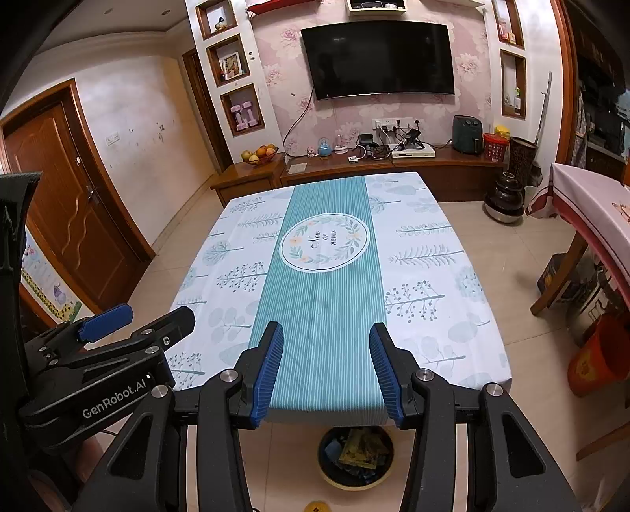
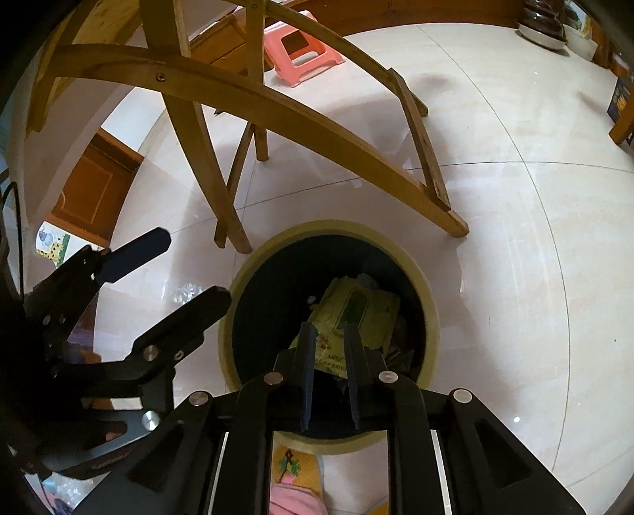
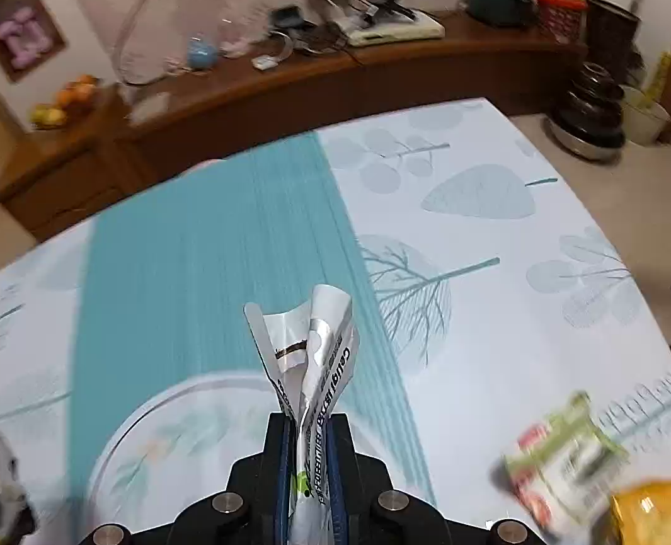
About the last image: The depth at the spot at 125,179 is 118.9 cm.
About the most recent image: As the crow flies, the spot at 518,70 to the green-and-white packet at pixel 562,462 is 171.7 cm.
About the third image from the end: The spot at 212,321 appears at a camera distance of 46.3 cm.
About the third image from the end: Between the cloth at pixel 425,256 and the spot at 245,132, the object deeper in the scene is the spot at 245,132.
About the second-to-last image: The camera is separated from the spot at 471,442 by 4.3 cm.
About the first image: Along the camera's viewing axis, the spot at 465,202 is 184.9 cm out.
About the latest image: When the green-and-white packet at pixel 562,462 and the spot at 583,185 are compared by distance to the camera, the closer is the green-and-white packet at pixel 562,462.
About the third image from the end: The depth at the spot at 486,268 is 132.0 cm.
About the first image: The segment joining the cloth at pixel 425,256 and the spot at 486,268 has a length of 115.9 cm.
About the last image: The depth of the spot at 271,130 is 132.0 cm.
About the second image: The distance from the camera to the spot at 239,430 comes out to 4.8 cm.
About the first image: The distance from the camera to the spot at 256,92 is 160.8 cm.
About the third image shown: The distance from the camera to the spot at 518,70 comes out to 139.0 cm.
